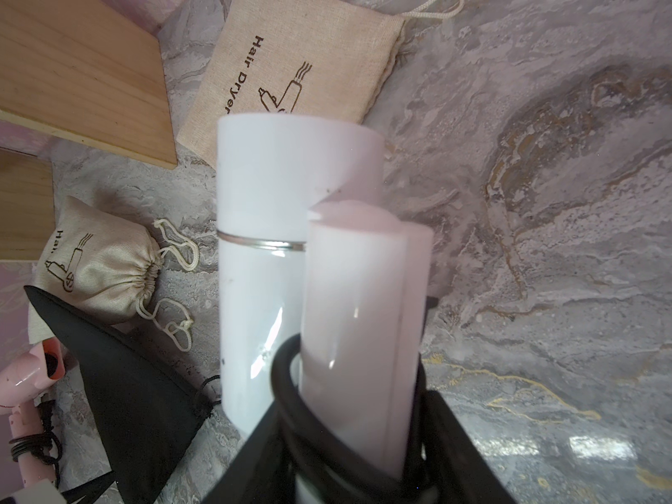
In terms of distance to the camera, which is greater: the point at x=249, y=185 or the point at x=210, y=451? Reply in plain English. Measured from the camera, the farther of the point at x=249, y=185 and the point at x=210, y=451 is the point at x=210, y=451.
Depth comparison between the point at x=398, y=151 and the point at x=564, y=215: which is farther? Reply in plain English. As for the point at x=398, y=151 and the point at x=564, y=215, the farther away is the point at x=398, y=151.
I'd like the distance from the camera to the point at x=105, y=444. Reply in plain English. The camera sees the point at x=105, y=444 at a depth of 39.2 cm.
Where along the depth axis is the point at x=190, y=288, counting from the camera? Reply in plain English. The point at x=190, y=288 sits 37.1 cm from the camera.
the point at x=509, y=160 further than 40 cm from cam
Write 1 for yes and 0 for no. 0
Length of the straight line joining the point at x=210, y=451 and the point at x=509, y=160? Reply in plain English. A string stretched from the point at x=210, y=451 to the point at x=509, y=160 would measure 41.1 cm.
